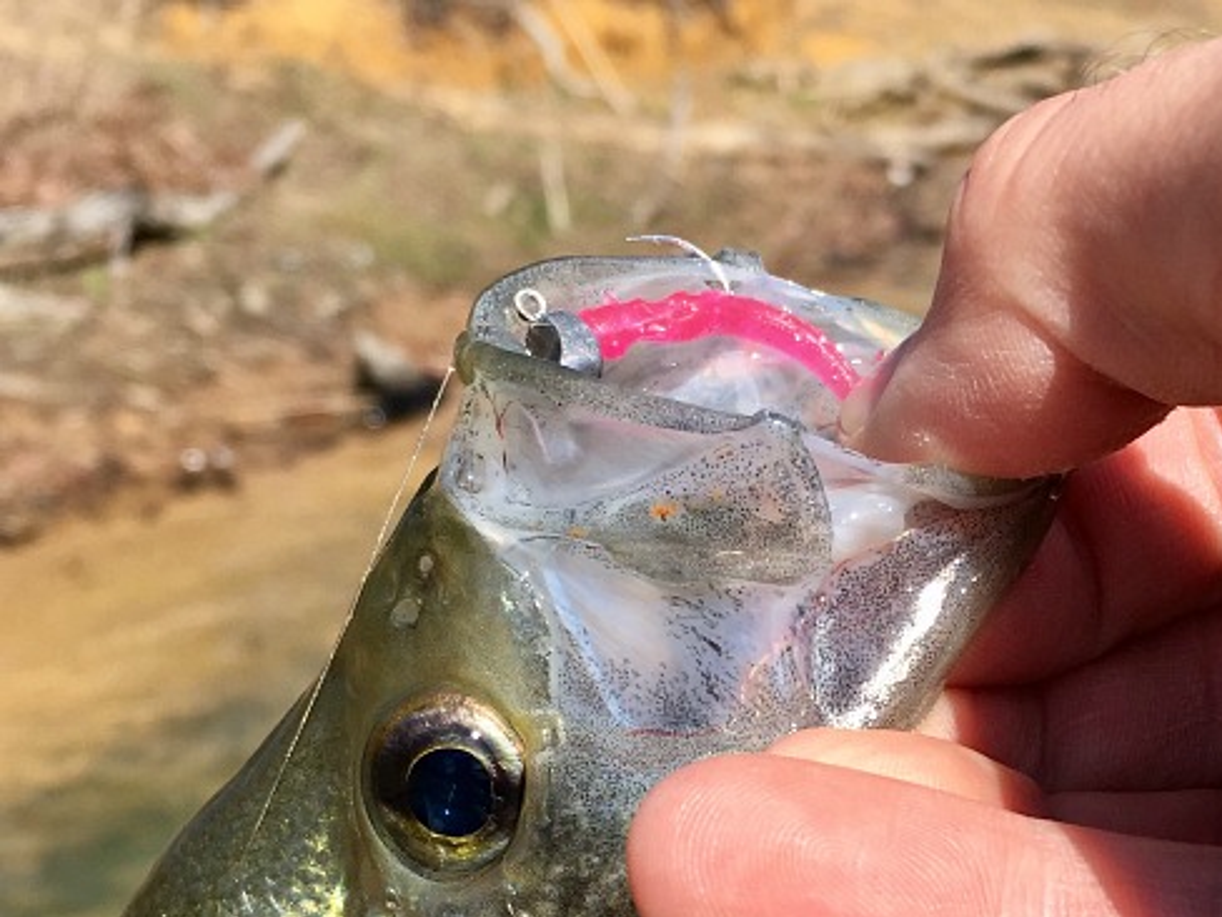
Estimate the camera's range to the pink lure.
18.1 cm

